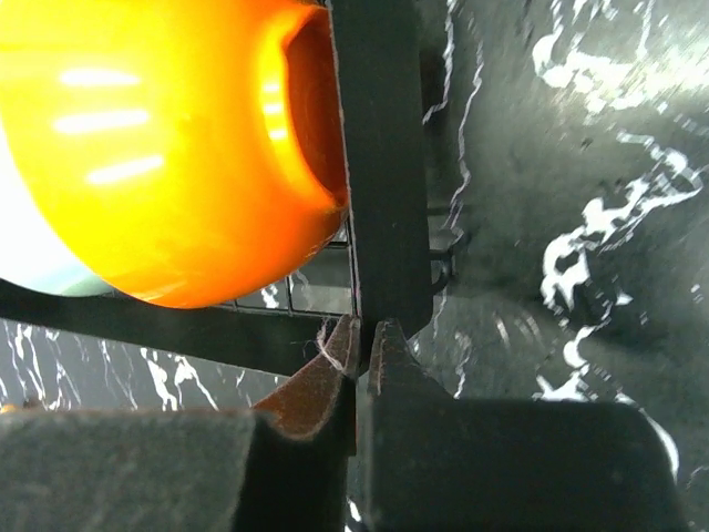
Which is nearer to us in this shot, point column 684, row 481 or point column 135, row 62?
Looks like point column 135, row 62.

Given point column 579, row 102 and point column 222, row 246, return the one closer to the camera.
Point column 222, row 246 is the nearer one.

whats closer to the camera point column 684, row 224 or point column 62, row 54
Point column 62, row 54 is closest.

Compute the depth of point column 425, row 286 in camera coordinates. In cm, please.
Roughly 16.3 centimetres from the viewpoint.

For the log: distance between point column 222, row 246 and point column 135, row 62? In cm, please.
That's roughly 4.5 centimetres.

